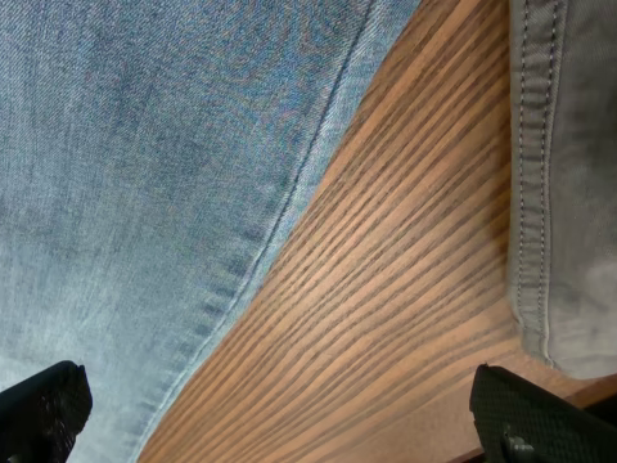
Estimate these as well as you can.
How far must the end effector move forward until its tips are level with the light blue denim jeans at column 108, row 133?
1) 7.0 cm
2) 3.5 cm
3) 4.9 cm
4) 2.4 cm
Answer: 1) 7.0 cm
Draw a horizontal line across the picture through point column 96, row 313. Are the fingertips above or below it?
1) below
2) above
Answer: 1) below
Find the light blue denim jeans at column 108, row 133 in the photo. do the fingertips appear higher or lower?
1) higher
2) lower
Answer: 2) lower
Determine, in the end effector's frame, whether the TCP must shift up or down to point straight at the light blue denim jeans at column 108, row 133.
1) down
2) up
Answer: 2) up
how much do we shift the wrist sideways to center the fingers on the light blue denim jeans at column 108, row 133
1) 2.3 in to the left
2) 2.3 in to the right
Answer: 1) 2.3 in to the left
